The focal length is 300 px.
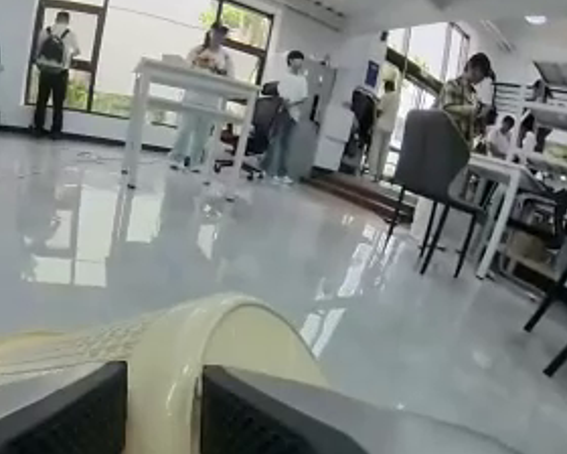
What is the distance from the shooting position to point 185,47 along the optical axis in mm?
4009

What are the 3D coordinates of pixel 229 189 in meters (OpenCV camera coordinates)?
(-0.360, -0.260, 2.089)

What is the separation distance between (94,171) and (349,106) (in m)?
4.503

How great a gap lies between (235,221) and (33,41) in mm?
3931

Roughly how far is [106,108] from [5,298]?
414.8 cm

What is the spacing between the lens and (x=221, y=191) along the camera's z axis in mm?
2372

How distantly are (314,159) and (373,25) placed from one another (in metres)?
2.327

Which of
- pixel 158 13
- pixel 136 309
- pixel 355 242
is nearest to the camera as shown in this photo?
pixel 136 309

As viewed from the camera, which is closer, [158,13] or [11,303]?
[11,303]

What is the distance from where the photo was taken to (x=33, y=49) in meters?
2.746

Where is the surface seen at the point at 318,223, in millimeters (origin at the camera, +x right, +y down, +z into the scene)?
(249, -21, 2235)

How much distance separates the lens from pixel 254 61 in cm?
464.5

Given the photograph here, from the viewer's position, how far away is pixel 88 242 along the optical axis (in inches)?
33.51

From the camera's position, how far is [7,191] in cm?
99.8

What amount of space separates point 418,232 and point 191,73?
7.072 ft

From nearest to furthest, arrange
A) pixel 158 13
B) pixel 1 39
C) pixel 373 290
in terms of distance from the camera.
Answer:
1. pixel 373 290
2. pixel 1 39
3. pixel 158 13

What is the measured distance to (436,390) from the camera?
2.426ft

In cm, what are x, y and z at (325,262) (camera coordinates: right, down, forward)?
(18.9, 15.8, 143.6)

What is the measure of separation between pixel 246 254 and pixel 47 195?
0.970 metres

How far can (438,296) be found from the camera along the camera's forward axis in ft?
4.743

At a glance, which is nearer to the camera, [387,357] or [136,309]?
[136,309]

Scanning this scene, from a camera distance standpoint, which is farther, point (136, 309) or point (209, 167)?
point (209, 167)

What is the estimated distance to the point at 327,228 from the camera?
2161 millimetres
